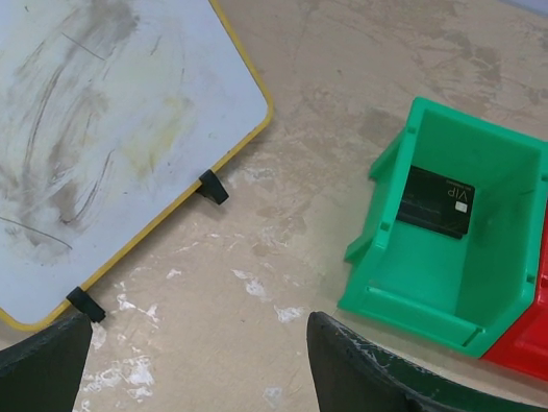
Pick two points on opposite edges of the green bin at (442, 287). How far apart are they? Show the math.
True span ≈ 18.3 cm
Opposite edges: (416, 334), (491, 123)
Apparent span = √((491 - 416)² + (334 - 123)²) = 224 px
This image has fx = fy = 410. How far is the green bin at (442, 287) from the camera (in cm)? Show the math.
Depth = focal length × true span / apparent span = 410 × 18.3 / 224 = 33.5 cm
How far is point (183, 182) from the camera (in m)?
0.352
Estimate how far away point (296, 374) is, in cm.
34.0
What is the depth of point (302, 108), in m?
0.417
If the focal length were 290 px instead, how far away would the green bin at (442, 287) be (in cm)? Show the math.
Depth = focal length × true span / apparent span = 290 × 18.3 / 224 = 23.7 cm
